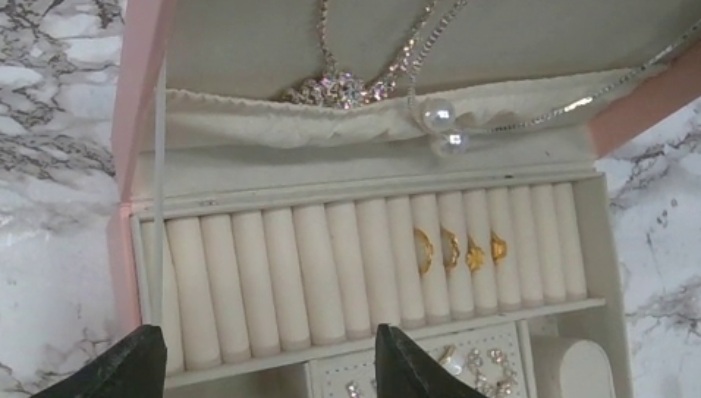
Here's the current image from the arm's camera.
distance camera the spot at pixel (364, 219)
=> The spot at pixel (364, 219) is at a depth of 10.9 in.
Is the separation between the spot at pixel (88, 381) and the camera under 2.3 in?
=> No.
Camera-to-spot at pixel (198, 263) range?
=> The spot at pixel (198, 263) has a depth from the camera of 9.6 in.
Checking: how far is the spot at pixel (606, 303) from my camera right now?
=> Relative to the camera, the spot at pixel (606, 303) sits at a depth of 12.5 in.
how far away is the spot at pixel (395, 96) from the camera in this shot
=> The spot at pixel (395, 96) is at a depth of 8.8 in.
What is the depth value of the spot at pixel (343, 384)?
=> The estimated depth of the spot at pixel (343, 384) from the camera is 10.1 in.
